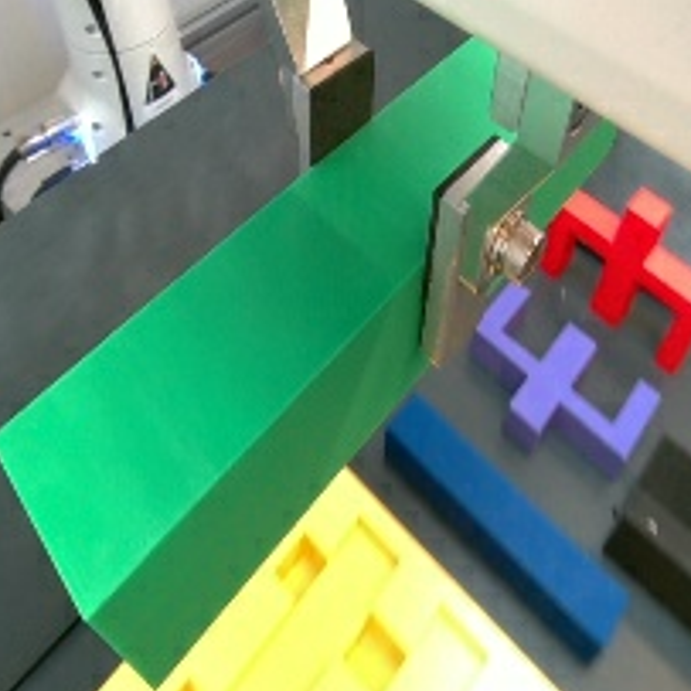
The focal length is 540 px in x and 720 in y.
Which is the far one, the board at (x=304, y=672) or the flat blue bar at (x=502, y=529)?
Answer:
flat blue bar
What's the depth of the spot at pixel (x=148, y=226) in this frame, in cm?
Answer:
42.9
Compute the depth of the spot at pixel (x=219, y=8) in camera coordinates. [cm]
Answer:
86.3
